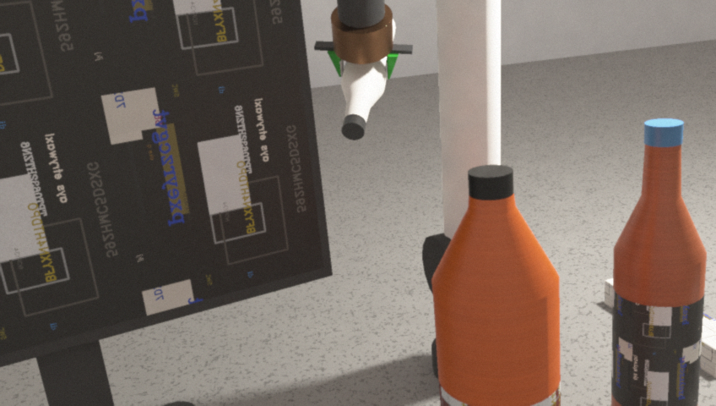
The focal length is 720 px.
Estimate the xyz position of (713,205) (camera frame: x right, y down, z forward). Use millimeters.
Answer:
(612, 5, 1238)

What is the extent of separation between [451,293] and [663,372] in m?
0.269

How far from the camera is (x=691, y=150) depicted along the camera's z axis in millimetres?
1567

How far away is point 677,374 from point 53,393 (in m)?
0.563

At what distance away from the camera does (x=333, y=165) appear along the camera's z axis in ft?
5.695

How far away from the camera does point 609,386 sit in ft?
2.517

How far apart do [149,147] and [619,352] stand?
462 millimetres

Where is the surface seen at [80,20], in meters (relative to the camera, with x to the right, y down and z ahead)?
(-0.227, -0.149, 0.588)

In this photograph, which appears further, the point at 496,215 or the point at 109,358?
the point at 109,358

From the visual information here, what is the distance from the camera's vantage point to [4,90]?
0.577 m

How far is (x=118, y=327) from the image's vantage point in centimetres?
66.5

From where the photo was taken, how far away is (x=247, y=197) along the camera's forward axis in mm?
686

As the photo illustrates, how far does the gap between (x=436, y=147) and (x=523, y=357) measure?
1.349 m

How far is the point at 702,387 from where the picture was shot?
2.456 feet

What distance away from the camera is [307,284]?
1.090 metres

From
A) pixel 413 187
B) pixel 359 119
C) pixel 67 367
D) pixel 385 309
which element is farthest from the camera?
pixel 413 187

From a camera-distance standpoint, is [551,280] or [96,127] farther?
[96,127]
